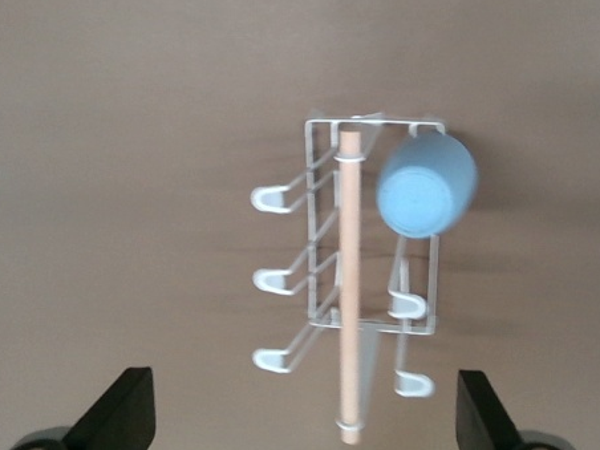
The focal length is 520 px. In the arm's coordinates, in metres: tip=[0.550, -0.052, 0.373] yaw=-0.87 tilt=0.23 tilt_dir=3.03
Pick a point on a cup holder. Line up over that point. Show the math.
Cup holder: pixel (351, 227)
Going straight down, the gripper lands at: (388, 178)
Error right in the picture ≈ -0.013 m
Error up in the picture ≈ 0.000 m
Picture right, in the arm's axes = (cos(yaw), sin(yaw)) = (cos(-0.87), sin(-0.87)) = (0.645, -0.764)
Picture up, in the arm's axes = (-sin(yaw), cos(yaw)) = (0.764, 0.645)
Move = error right * picture right + error up * picture up = -0.013 * (0.645, -0.764) + 0.000 * (0.764, 0.645) = (-0.008, 0.010) m
New position = tip + move = (0.550, -0.052) + (-0.008, 0.010) = (0.542, -0.042) m
Distance to move = sqrt((-0.008)^2 + 0.010^2) = 0.013 m
Lined up before moving (within 0.02 m)? 0.013 < 0.02, so yes
